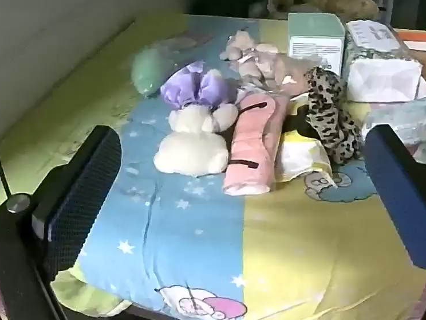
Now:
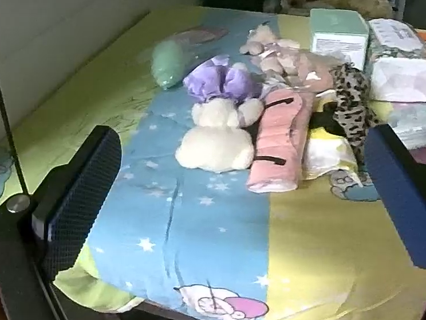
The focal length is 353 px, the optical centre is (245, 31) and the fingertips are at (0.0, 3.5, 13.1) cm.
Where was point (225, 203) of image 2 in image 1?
[201, 206]
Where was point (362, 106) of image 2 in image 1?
[334, 108]
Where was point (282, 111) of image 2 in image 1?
[256, 115]
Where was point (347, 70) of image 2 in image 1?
[318, 73]
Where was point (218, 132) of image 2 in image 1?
[193, 137]
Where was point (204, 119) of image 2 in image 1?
[179, 125]
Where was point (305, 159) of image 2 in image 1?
[279, 162]
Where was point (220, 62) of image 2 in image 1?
[195, 69]
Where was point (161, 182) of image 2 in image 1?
[140, 187]
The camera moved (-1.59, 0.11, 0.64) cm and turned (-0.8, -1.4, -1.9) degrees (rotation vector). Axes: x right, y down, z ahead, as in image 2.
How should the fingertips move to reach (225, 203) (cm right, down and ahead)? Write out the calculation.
Match in image 1: (201, 206)
Lens distortion: too large to triangulate
Depth by eye ≈ 23.4 cm
Right of the camera ≈ -1.5 cm
Down from the camera ≈ 12.5 cm
From the fingertips = (right, down, depth) - fingertips = (-1.5, 12.5, 23.4) - (0.0, 3.5, 13.1) = (-1.5, 9.0, 10.3) cm
If I closed now, would that point be between the fingertips? no
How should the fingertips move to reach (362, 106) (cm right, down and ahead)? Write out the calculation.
Match in image 1: (334, 108)
Lens distortion: too large to triangulate
Depth by eye ≈ 26.8 cm
Right of the camera ≈ 9.4 cm
Down from the camera ≈ 6.0 cm
From the fingertips = (right, down, depth) - fingertips = (9.4, 6.0, 26.8) - (0.0, 3.5, 13.1) = (9.4, 2.5, 13.7) cm
If I closed now, would that point be between the fingertips? no
